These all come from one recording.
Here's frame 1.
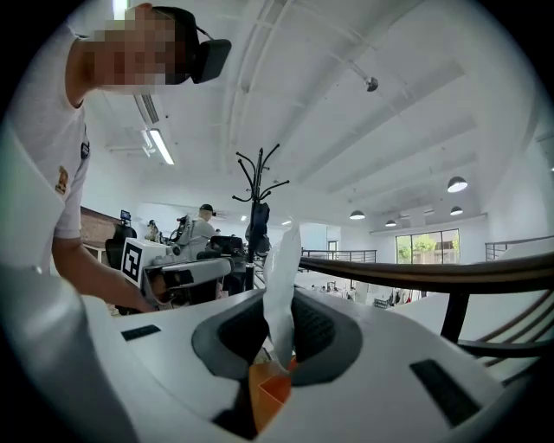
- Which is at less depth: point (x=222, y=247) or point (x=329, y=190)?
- Point (x=222, y=247) is closer.
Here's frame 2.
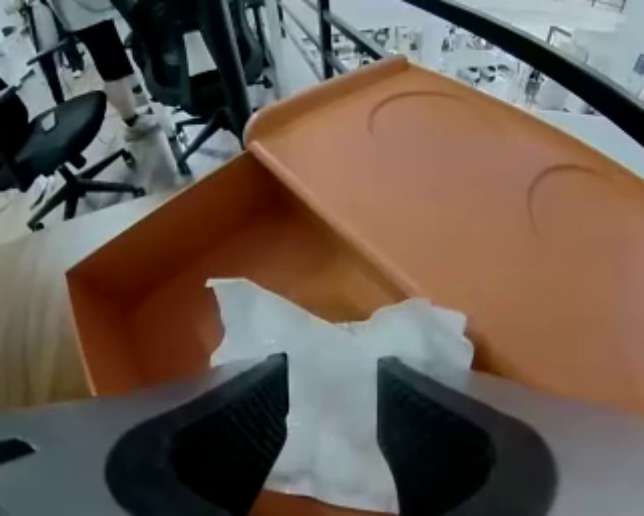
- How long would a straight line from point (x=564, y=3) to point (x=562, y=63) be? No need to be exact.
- Straight line: 7.5 meters.
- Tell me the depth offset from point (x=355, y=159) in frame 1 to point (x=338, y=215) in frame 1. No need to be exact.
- I'd say 2.3 meters.
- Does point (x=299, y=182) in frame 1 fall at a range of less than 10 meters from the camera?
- yes
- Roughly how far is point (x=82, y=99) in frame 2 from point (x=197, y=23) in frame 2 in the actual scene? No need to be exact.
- Around 0.7 meters.
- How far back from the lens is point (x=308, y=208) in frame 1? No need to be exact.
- About 5.4 meters.
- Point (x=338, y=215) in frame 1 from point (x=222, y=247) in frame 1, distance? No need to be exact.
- About 5.9 meters apart.
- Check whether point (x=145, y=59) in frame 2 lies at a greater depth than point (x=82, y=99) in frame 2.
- no
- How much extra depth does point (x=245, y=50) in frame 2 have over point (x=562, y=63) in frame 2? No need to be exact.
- Roughly 0.7 meters.
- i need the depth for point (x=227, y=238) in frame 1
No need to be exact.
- That's 1.1 meters.
